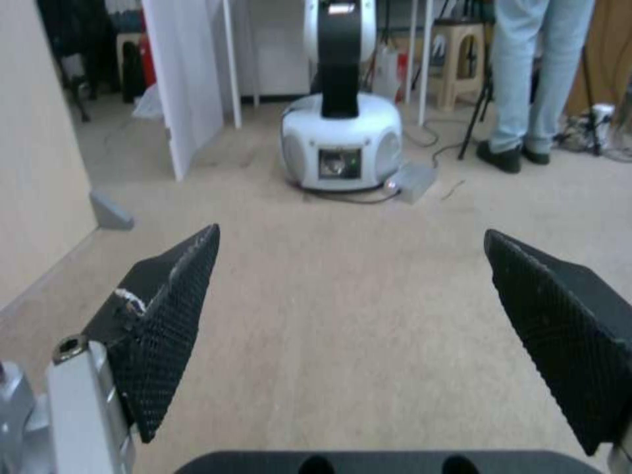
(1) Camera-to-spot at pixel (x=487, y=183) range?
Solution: 1.33 metres
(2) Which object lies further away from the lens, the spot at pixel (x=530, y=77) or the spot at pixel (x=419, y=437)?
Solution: the spot at pixel (x=530, y=77)
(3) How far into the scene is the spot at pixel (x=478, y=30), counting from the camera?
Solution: 1.89 metres
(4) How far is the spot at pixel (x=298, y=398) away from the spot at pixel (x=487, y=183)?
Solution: 1.09 metres
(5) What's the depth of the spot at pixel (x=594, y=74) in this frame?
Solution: 1.79 metres
